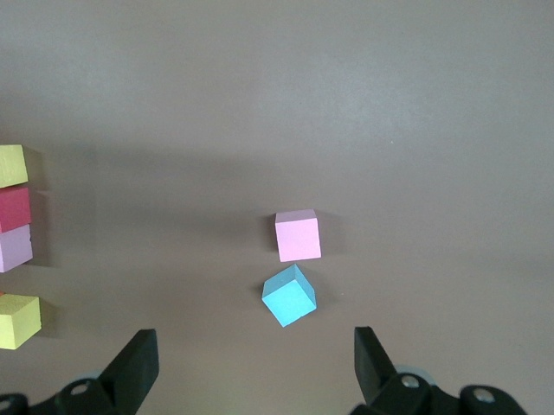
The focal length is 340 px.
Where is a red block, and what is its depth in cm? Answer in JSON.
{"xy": [13, 208], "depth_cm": 50.9}
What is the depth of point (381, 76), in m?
0.480
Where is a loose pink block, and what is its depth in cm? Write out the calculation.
Pixel: (299, 236)
Edges: (294, 211), (300, 259)
Size in the image = √((300 − 294)² + (259 − 211)²) = 48 px
Physical size ≈ 7.2 cm
Depth = focal length × physical size / size in the image = 340 × 7.2 / 48 = 51.0 cm
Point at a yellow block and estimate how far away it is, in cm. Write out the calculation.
Pixel: (17, 321)
Edges: (20, 295), (20, 346)
Size in the image = 346 − 295 = 51 px
Physical size ≈ 8.4 cm
Depth = focal length × physical size / size in the image = 340 × 8.4 / 51 = 56.0 cm
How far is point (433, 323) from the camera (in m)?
0.569
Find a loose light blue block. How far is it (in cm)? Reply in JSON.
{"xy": [290, 296], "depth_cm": 50.3}
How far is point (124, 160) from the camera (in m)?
0.519
